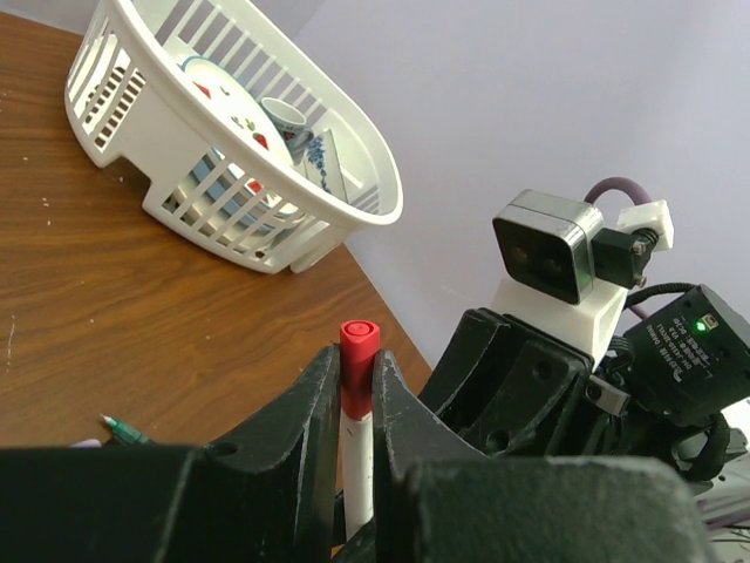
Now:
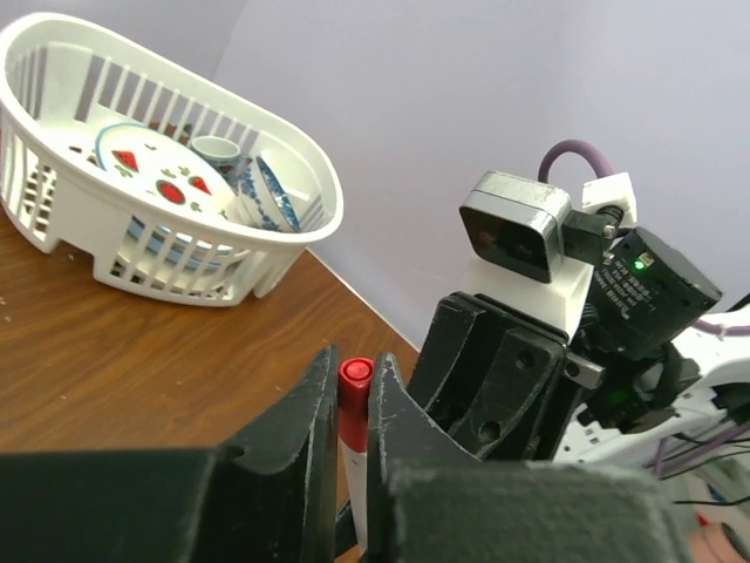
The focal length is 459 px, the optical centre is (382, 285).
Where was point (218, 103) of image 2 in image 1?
[296, 69]
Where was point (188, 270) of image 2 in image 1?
[239, 226]
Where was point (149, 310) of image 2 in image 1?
[188, 255]
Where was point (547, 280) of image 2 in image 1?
moved
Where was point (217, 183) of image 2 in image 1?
[278, 146]
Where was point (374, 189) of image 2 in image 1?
[424, 195]
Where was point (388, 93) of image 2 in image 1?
[463, 103]
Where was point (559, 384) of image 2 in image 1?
moved
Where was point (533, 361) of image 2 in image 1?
moved
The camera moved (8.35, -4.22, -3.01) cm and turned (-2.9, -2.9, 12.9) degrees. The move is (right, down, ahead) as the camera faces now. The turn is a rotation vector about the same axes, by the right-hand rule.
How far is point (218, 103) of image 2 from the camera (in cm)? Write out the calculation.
Same point in image 1: (296, 69)
Lens distortion: small
With the camera's turn undone = (296, 69) rotated by (2.9, 2.9, -12.9) degrees = (269, 65)
Shift in x = 269 - 218 = 51 px
Pixels from centre = 269 - 382 = -113 px
Depth = (focal length * move right - pixels from centre * move ahead) / shift = (459 * 8.35 - (-113) * (-3.01)) / 51 = (3832.65 - 340.13) / 51 = 3492.52 / 51 = 68.5 cm
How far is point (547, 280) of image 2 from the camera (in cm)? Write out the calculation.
Same point in image 1: it moved, so can't triangulate
Estimated depth: about 20.1 cm
